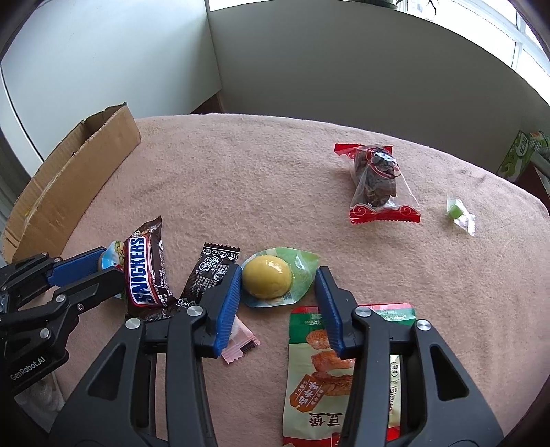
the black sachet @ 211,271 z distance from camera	12.4 centimetres
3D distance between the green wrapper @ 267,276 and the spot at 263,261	0.9 centimetres
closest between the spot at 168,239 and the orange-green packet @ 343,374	the orange-green packet @ 343,374
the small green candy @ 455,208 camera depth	13.0 centimetres
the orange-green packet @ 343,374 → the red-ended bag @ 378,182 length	12.0 centimetres
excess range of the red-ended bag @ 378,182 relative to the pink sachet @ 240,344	2.9 centimetres
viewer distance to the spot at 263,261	11.6 centimetres
